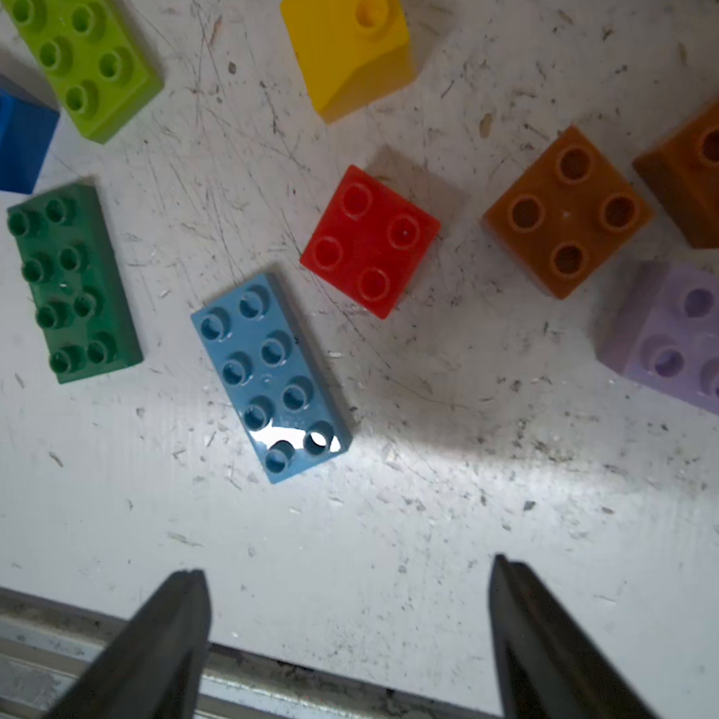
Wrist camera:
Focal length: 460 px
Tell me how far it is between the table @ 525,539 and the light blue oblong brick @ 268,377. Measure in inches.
4 in
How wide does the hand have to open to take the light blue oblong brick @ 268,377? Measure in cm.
3 cm
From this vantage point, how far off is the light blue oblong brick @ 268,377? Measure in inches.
6 in
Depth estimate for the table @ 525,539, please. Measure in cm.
16 cm
